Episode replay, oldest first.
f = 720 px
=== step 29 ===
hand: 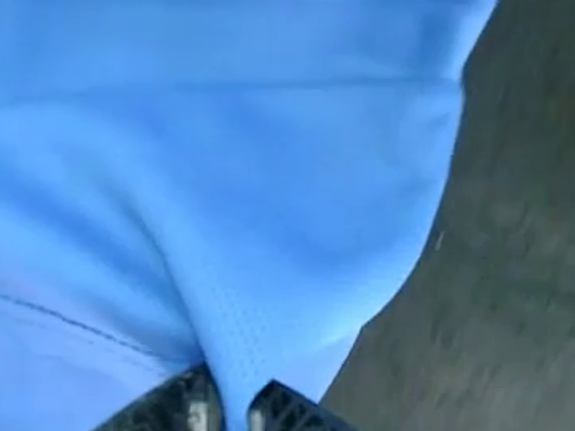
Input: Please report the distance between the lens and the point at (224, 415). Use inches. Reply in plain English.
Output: The depth is 5.1 inches.
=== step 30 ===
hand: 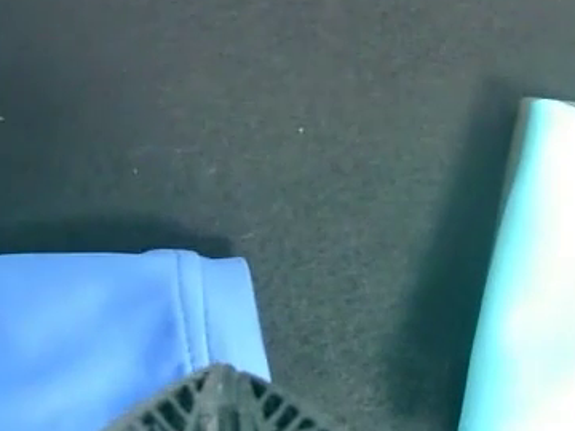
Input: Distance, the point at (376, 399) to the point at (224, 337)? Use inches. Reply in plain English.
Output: Estimated: 2.2 inches.
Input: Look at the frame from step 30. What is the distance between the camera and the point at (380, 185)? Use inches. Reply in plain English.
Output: 9.6 inches.
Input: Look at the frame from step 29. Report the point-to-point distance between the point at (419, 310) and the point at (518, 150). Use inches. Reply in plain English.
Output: Close to 2.2 inches.
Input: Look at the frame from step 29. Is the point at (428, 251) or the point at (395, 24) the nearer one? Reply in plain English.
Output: The point at (395, 24) is nearer the lens.
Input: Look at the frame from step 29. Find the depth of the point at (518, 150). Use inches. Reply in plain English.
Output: Roughly 8.3 inches from the viewpoint.
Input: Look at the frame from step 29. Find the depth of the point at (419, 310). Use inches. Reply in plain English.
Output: Its depth is about 8.8 inches.
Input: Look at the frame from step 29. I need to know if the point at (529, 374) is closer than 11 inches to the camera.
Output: yes
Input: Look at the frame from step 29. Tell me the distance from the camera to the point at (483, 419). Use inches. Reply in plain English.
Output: 9.2 inches, roughly.
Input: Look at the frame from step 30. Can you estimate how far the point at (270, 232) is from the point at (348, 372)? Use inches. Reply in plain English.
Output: Just about 2.1 inches.
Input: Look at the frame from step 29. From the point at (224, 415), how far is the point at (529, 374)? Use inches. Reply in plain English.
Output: That's roughly 5.3 inches.
